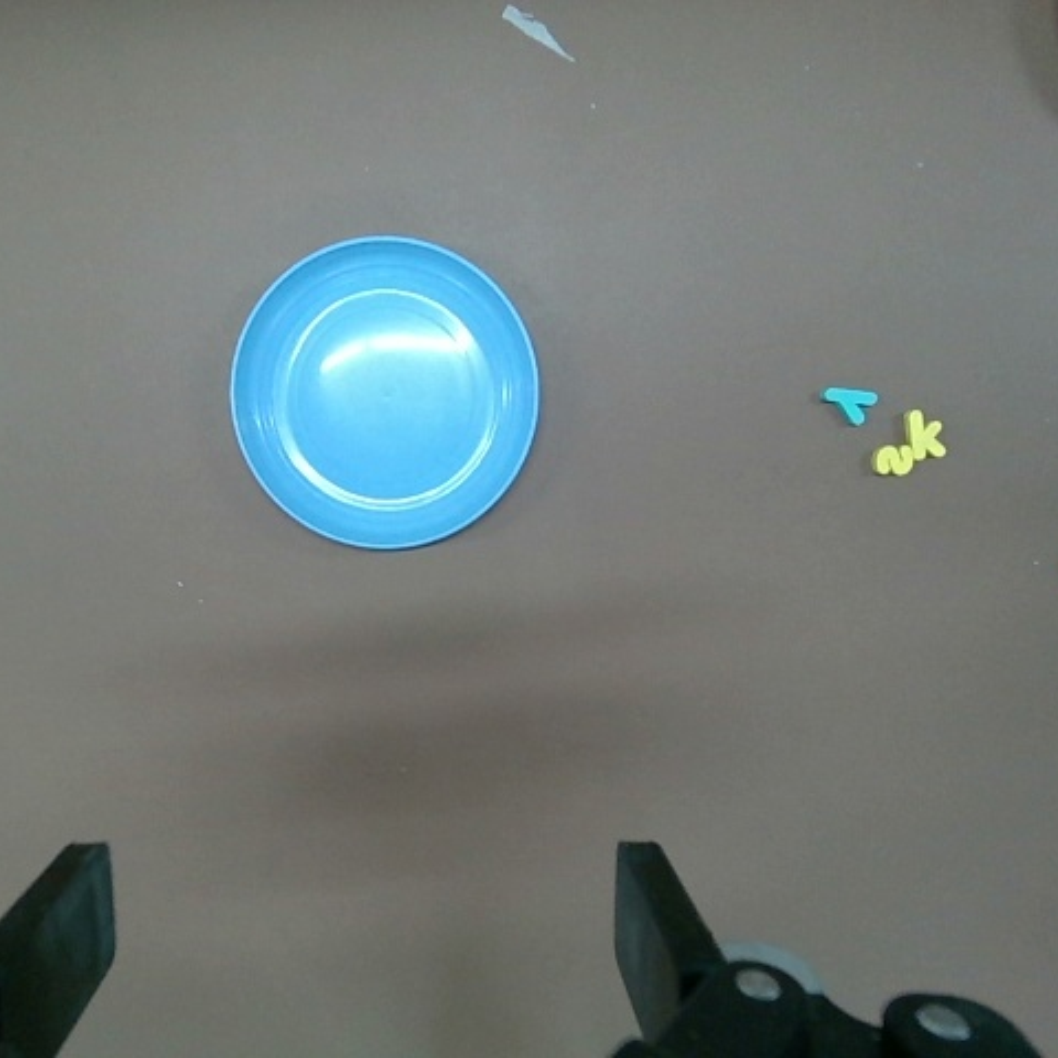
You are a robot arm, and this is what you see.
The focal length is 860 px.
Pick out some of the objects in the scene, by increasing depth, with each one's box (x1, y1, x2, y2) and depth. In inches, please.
- blue plate: [231, 236, 538, 549]; 22.1 in
- yellow letter: [906, 410, 946, 463]; 22.2 in
- yellow letter: [873, 445, 915, 476]; 22.3 in

